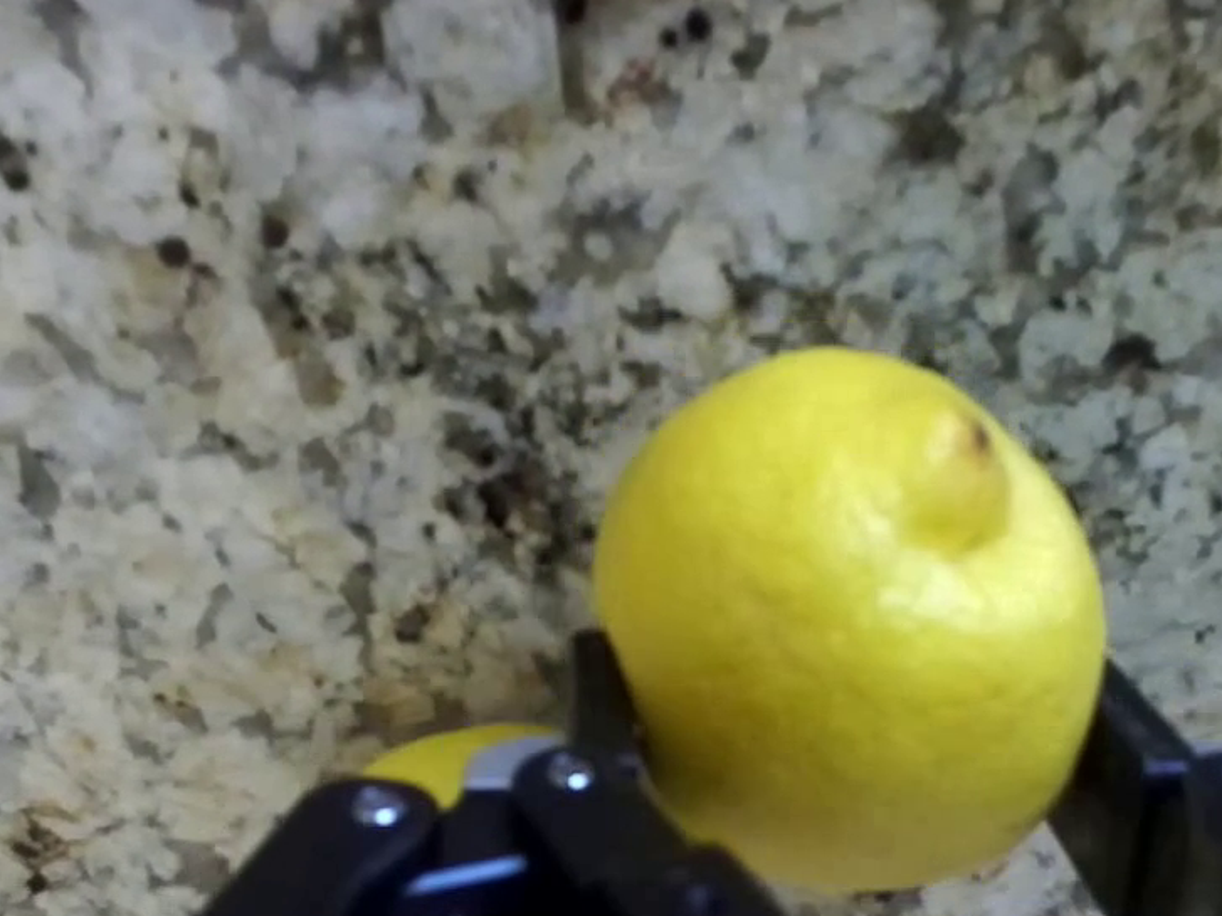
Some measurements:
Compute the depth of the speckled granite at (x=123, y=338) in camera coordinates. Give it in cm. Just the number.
18.0

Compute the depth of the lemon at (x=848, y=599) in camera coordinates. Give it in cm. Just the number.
12.7

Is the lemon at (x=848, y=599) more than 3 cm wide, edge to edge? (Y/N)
Y

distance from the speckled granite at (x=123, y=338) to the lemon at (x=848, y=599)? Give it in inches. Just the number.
4.5

